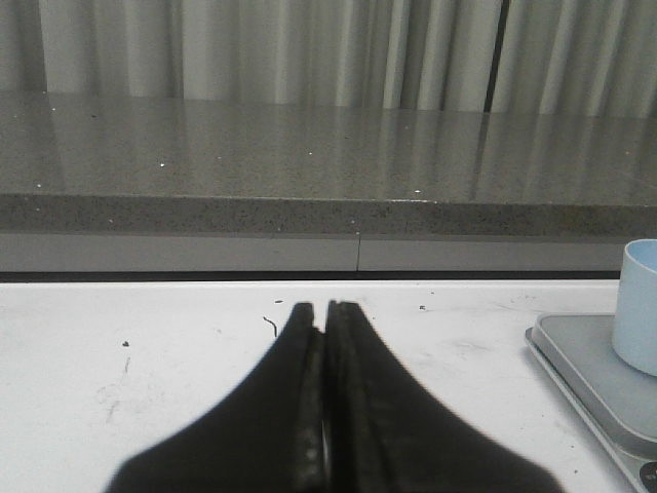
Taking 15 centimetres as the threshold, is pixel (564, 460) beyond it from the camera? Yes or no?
Yes
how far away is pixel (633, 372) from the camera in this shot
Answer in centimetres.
37 centimetres
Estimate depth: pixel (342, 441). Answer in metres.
0.08 metres
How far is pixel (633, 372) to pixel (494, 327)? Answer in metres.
0.13 metres
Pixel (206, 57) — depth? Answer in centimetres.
101 centimetres
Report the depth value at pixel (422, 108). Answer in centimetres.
110 centimetres
